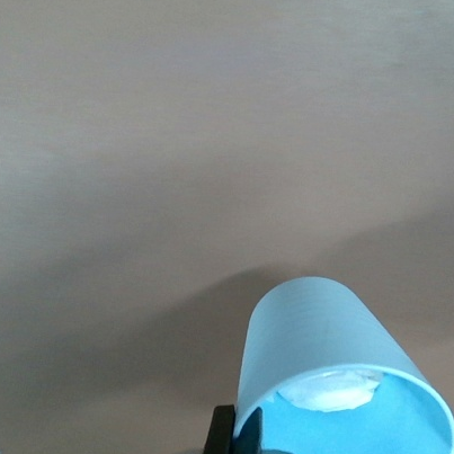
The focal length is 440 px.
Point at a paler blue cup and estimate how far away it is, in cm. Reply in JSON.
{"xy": [318, 350], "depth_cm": 14.5}
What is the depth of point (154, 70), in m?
0.217
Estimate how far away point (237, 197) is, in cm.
23.9
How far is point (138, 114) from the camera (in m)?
0.223
